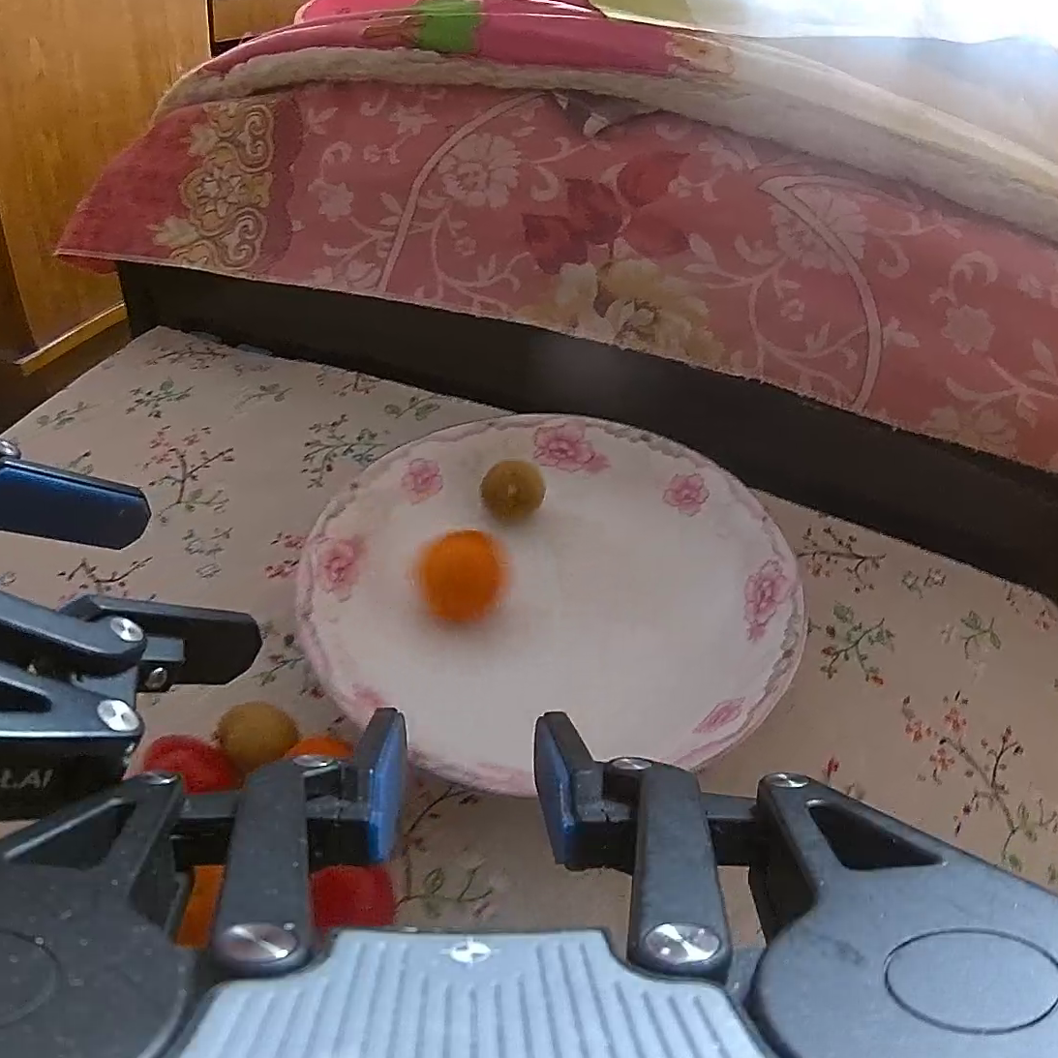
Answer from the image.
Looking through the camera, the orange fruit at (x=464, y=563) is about 25 centimeters away.
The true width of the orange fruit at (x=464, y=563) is 3 centimeters.
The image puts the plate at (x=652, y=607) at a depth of 27 centimeters.
